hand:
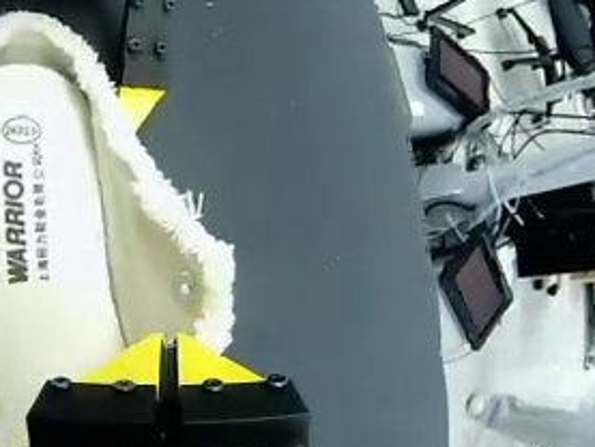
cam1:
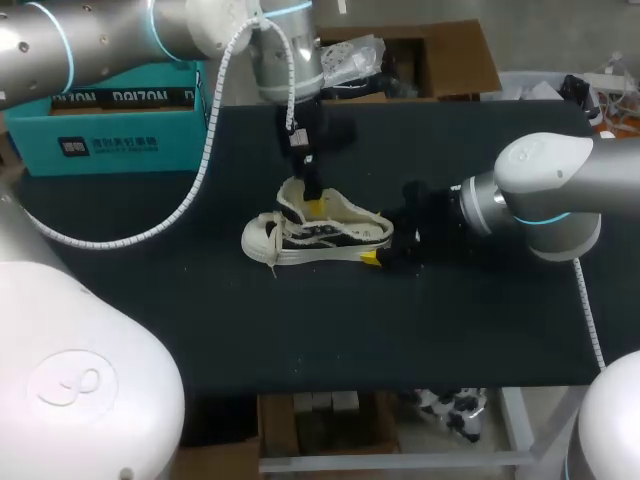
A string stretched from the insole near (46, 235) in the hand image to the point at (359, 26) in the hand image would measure 26.8 cm.
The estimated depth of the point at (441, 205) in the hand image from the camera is 119.2 cm.
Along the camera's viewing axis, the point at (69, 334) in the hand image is 16.7 cm out.
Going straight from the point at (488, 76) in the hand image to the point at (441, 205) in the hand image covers 42.5 cm.
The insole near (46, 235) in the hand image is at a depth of 16.4 cm.
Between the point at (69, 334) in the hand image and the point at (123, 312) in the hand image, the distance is 2.5 cm.
